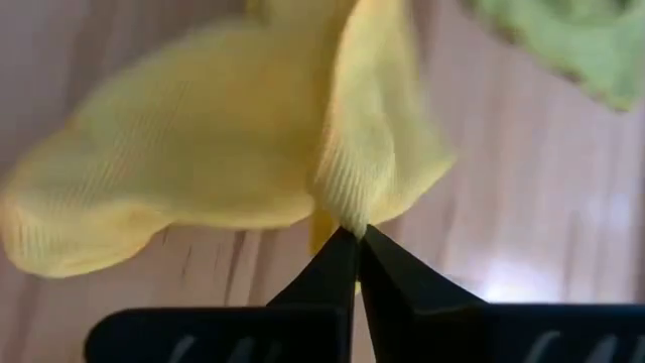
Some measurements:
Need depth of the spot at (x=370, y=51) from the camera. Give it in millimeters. 170 mm
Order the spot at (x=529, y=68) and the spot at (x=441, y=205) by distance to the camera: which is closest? the spot at (x=441, y=205)
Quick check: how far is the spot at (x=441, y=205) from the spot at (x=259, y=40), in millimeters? 152 mm
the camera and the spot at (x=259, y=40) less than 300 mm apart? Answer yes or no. yes
